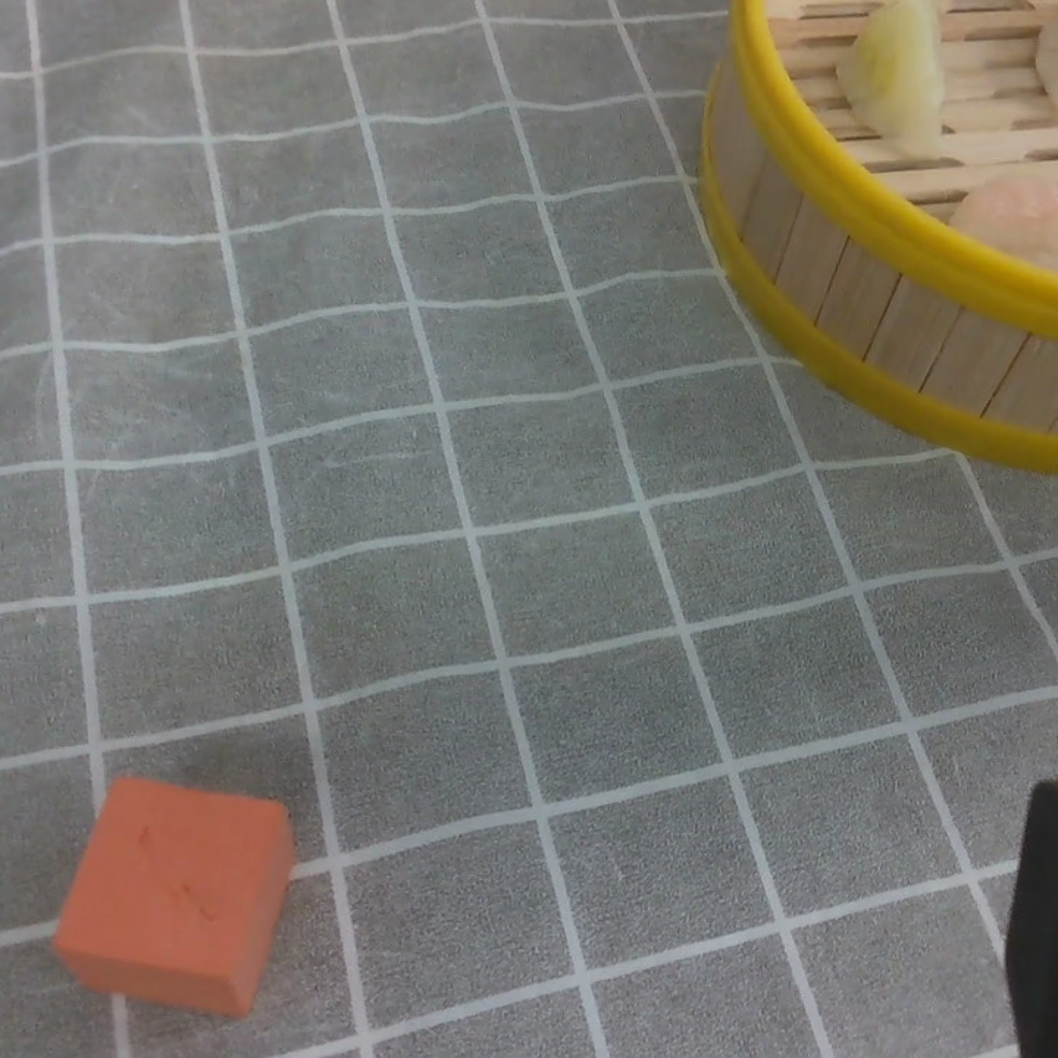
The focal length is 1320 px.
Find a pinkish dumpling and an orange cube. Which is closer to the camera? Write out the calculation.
Pinkish dumpling: pixel (1016, 215), depth ≈ 38.0 cm
Orange cube: pixel (180, 883), depth ≈ 25.9 cm
Comparison: 25.9 < 38.0
Closer to the camera: orange cube
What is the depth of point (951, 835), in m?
0.324
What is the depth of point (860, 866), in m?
0.317
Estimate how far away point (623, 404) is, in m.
0.379
